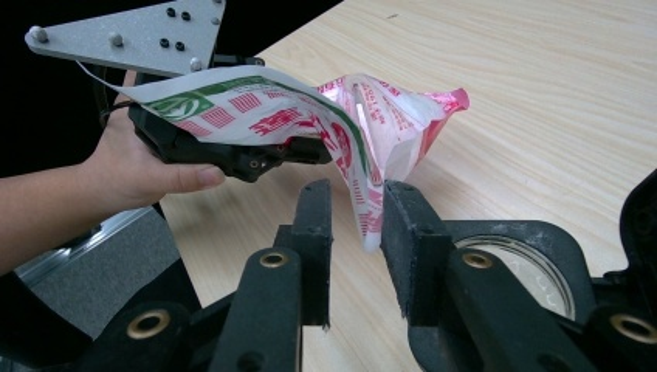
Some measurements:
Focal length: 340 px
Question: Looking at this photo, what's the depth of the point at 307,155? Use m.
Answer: 0.236

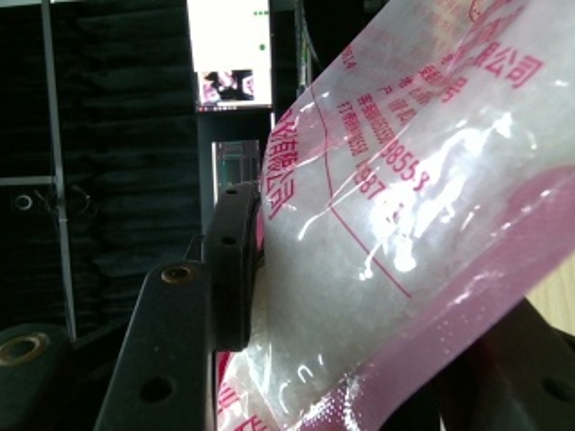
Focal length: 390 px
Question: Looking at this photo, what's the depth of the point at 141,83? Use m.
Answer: 1.800

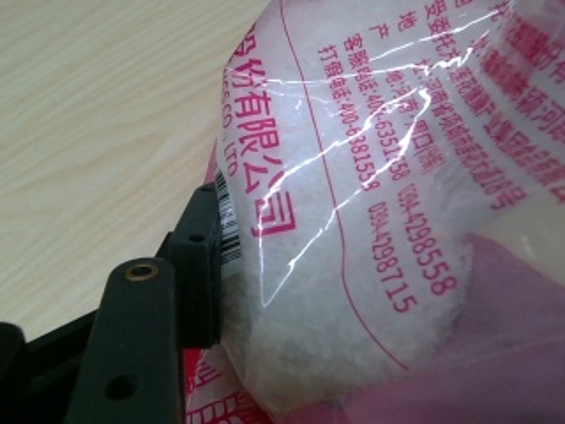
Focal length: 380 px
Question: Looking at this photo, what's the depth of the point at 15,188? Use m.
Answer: 0.169

